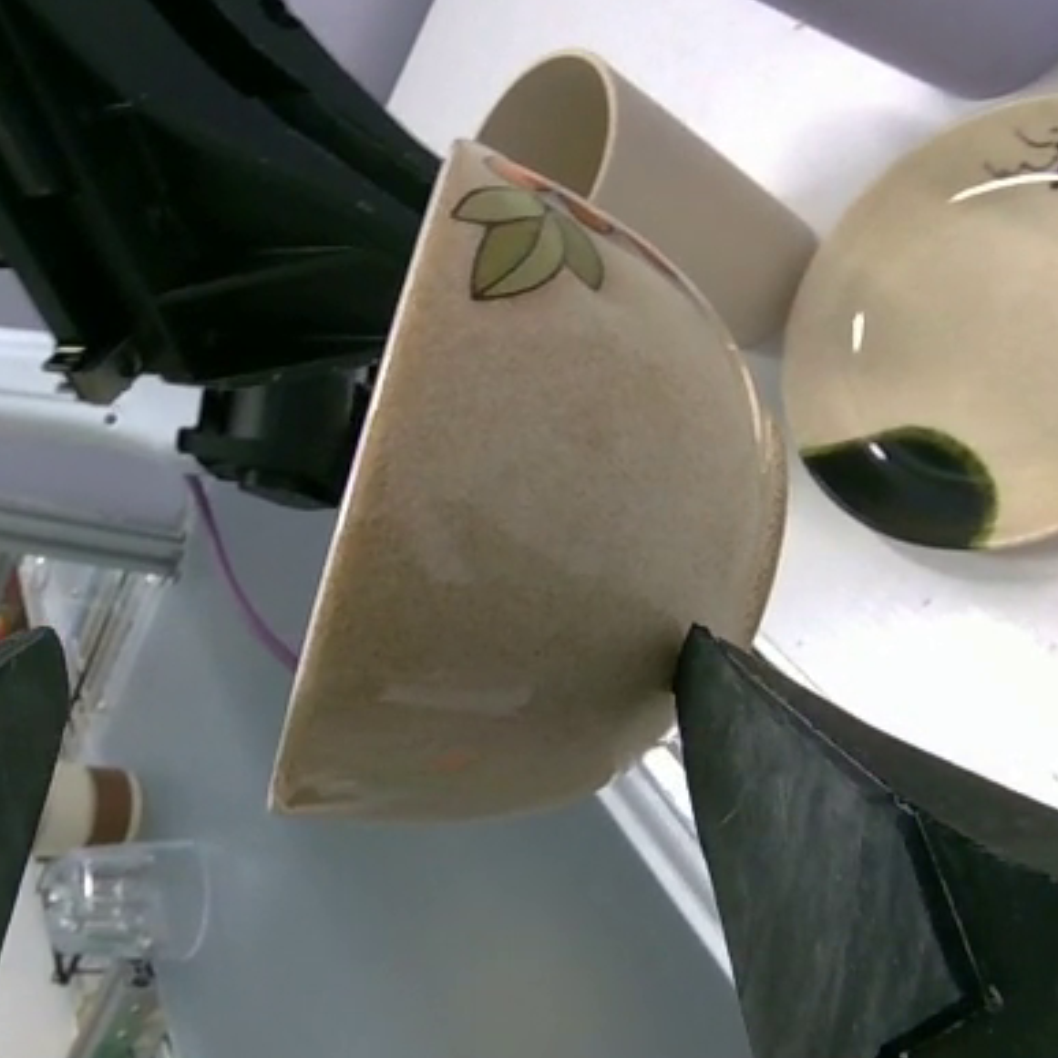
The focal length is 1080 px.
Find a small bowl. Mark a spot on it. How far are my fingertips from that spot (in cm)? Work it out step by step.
Where the fingertips would meet: at (366, 658), depth ≈ 14.9 cm
Small bowl: at (567, 490), depth ≈ 13.1 cm
Ahead = object depth - fingertip depth = 13.1 - 14.9 = -1.8 cm
Right of the fingertips ≈ 2.5 cm
Down from the fingertips ≈ -2.3 cm
Distance = √(ahead² + right² + down²) = √((-1.8)² + 2.5² + (-2.3)²) = 3.8 cm
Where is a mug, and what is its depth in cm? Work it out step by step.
Position in the image: (575, 121)
Edge pixels: (516, 81), (793, 296)
Span in the image = √((793 - 516)² + (296 - 81)²) = 351 px
Actual span ≈ 13.7 cm
Depth = focal length × actual span / span in the image = 1080 × 13.7 / 351 = 42.2 cm
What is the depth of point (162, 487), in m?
0.891
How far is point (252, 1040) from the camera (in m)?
0.674
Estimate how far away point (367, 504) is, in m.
0.123
